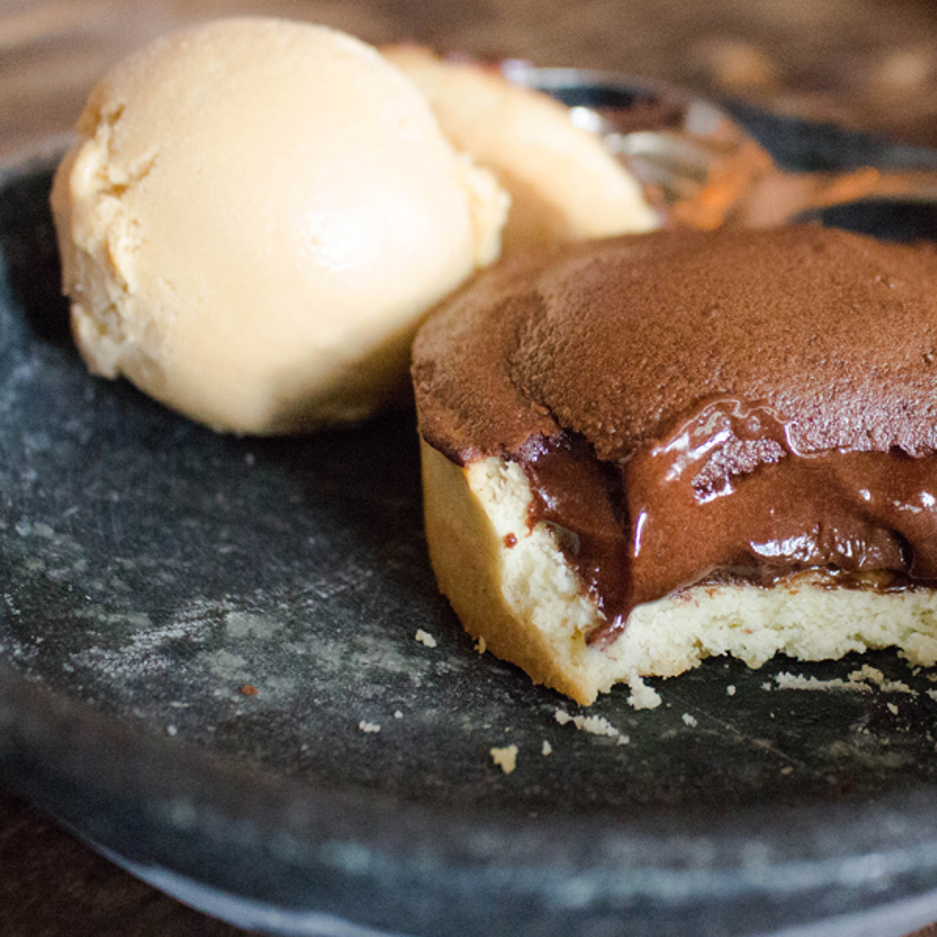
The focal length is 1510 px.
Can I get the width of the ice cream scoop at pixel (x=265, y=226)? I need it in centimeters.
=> approximately 5.3 cm
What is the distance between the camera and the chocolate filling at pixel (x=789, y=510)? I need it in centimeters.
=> approximately 15.3 cm
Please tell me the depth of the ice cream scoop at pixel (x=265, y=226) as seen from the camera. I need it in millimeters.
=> approximately 174 mm
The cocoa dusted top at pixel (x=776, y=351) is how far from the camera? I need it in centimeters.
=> approximately 15.4 cm
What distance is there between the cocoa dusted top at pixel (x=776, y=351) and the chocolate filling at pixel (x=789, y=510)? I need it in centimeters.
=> approximately 1.6 cm
